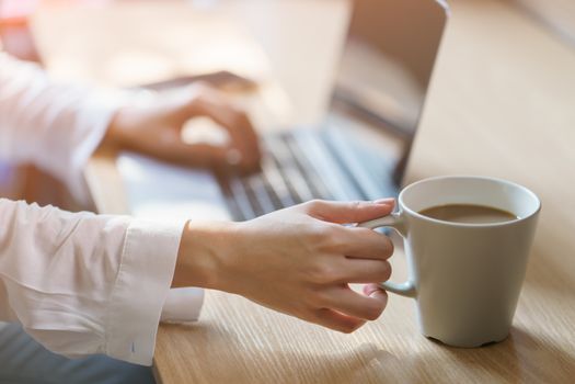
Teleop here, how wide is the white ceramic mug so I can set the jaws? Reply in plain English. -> Probably around 10.7 cm.
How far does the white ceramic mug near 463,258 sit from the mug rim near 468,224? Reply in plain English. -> approx 2.2 cm
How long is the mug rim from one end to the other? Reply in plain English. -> It comes to about 9.0 cm.
